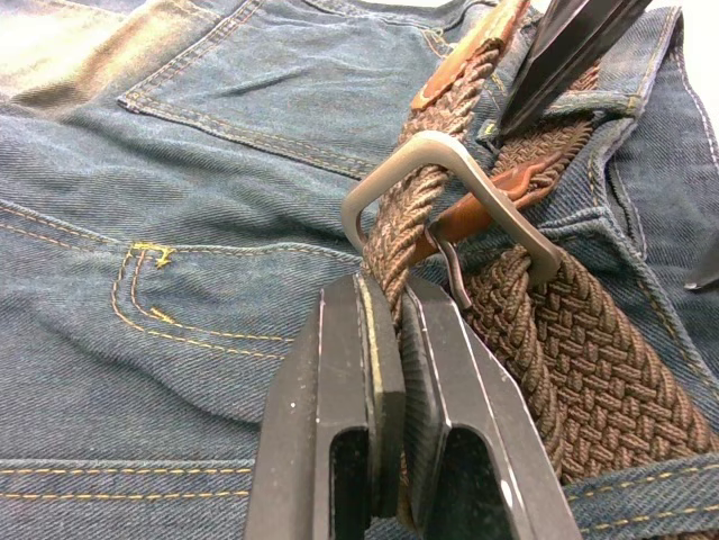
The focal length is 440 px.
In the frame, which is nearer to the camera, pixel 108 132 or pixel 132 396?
pixel 132 396

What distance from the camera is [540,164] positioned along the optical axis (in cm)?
12.6

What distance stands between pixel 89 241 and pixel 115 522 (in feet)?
0.32

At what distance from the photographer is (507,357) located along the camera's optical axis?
0.09 meters

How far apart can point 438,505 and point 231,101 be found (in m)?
0.23

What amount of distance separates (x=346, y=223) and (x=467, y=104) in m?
0.04

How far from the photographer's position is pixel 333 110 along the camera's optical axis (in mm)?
236

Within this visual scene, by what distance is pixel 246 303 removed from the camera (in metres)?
0.14

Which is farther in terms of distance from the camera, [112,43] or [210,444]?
[112,43]

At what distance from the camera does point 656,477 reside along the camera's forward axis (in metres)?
0.08

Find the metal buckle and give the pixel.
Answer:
(449, 186)

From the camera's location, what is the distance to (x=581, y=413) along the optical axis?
0.297 ft

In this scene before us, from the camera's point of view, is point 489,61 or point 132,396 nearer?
point 489,61

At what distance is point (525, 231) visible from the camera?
0.310 ft

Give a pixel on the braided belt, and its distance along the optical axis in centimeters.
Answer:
(562, 339), 9.9 centimeters

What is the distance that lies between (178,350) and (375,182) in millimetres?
74

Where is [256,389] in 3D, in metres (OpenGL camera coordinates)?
(-0.026, -0.031, -0.116)

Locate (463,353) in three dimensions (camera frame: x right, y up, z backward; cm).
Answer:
(1.6, -1.3, -6.6)

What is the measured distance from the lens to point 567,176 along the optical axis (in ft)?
0.42
